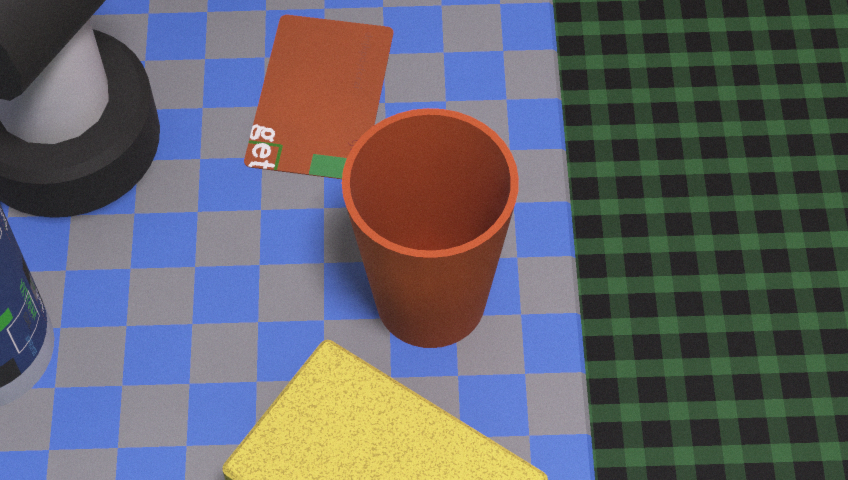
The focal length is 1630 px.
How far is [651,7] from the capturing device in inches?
62.14

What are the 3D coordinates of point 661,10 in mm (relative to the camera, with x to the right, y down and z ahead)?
(230, -222, 1577)

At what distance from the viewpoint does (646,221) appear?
1.456m

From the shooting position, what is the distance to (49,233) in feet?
2.316

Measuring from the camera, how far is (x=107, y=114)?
2.280 feet

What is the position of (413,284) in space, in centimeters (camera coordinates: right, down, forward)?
(-0.4, 1.7, 61.6)

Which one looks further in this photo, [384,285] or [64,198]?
[64,198]

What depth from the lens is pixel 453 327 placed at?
66.0 centimetres

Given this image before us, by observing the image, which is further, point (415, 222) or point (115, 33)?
point (115, 33)

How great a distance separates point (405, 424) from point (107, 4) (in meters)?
0.275

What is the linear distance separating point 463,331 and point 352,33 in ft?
0.551

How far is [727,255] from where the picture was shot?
143.8 centimetres

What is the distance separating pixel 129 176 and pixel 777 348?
2.684 feet

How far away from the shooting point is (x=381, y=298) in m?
0.649

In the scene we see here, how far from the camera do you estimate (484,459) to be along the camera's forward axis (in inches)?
24.08

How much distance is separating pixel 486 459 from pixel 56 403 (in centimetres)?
18.2

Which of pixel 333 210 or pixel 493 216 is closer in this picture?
pixel 493 216

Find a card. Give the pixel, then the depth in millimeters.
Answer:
(318, 95), 741 millimeters
